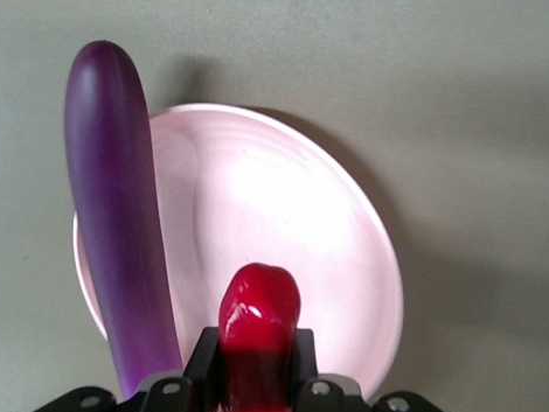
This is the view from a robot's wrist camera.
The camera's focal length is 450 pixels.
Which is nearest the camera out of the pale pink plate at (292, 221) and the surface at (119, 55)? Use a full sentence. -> Checking the pale pink plate at (292, 221) against the surface at (119, 55), the one with less depth is the surface at (119, 55).
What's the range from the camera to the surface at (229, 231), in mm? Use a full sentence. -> The surface at (229, 231) appears at a camera distance of 265 mm.
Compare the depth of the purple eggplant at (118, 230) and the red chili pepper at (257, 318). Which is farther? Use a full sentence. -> Comparing the purple eggplant at (118, 230) with the red chili pepper at (257, 318), the object at greater depth is the purple eggplant.
